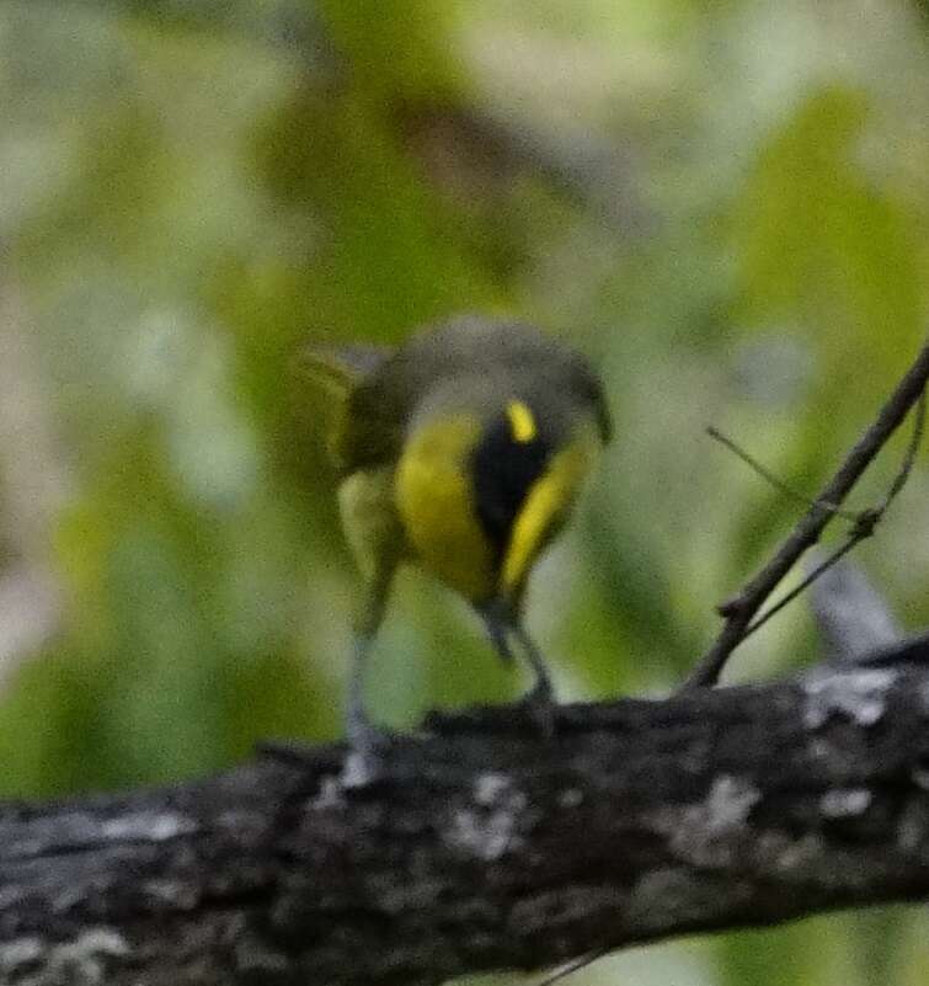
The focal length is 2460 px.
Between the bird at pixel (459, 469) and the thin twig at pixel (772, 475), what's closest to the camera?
The bird
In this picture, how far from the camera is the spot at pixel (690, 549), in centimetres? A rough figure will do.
67 cm
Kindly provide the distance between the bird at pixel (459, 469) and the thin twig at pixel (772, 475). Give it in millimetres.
117 mm
